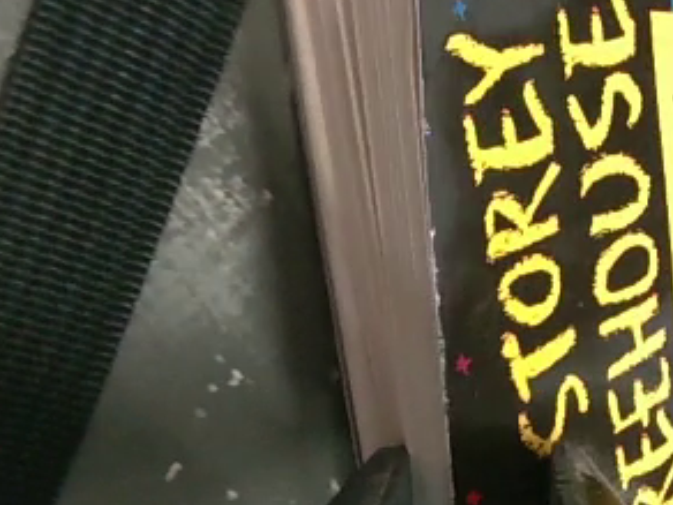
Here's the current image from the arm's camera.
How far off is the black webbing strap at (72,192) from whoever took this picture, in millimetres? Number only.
128
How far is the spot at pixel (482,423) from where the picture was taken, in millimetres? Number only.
133
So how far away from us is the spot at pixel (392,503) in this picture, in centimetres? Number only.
11.4
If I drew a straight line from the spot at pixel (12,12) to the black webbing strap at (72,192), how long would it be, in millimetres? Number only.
23
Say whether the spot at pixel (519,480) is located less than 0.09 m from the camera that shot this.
No
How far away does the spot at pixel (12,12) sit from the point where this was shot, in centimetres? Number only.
12.2
